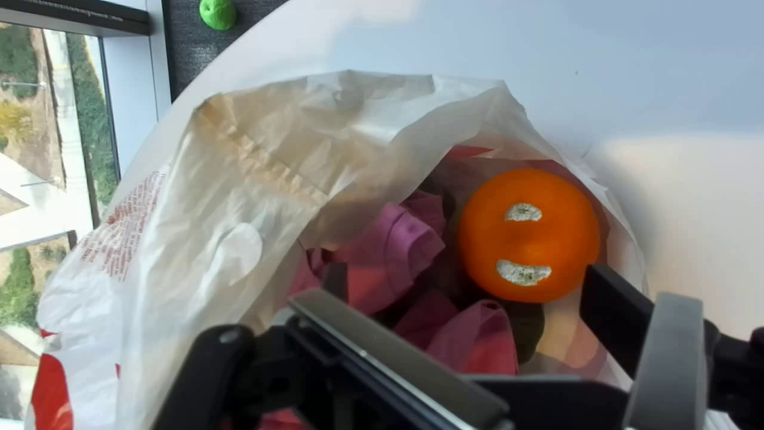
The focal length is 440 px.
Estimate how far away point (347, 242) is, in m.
0.207
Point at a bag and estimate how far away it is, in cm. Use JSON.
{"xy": [238, 178], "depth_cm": 18.4}
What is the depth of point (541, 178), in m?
0.226
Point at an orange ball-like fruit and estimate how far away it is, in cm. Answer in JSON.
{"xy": [529, 236], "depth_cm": 22.4}
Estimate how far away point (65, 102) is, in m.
1.411
